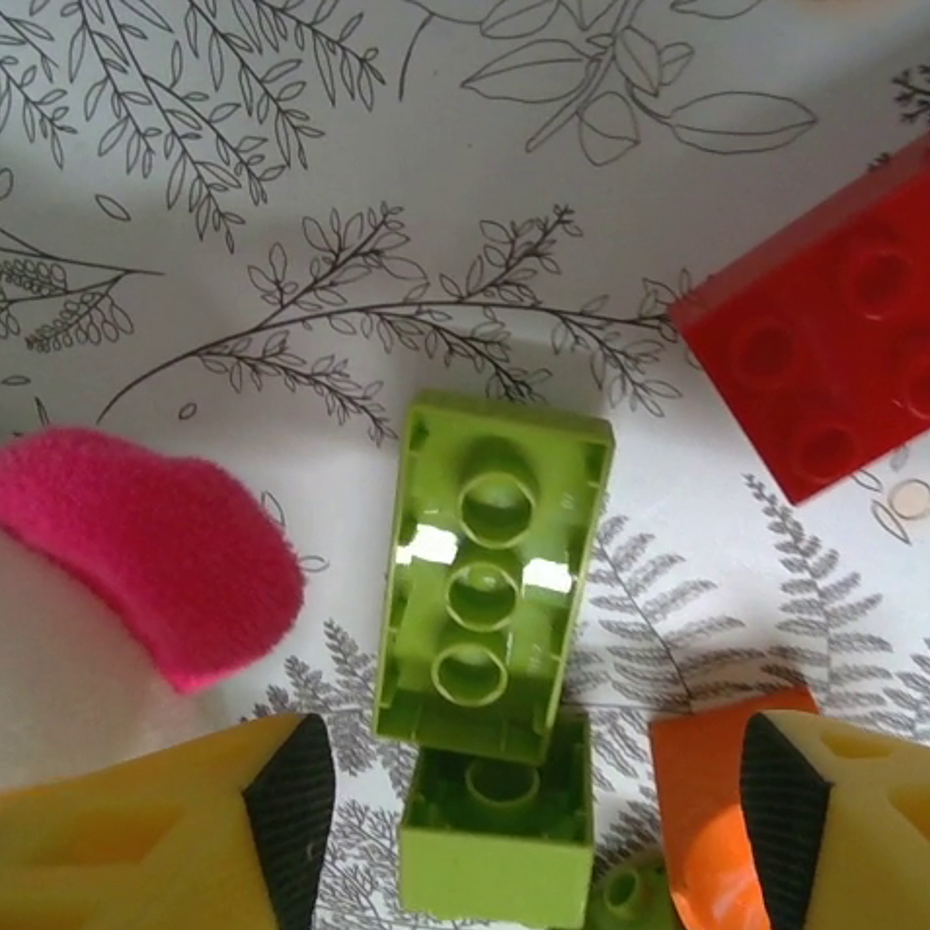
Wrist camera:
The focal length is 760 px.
I'd like to know the width of the light green lego at (500, 478). [m]
=> about 0.032 metres
how long the light green lego at (500, 478) is, in m?
=> about 0.060 metres
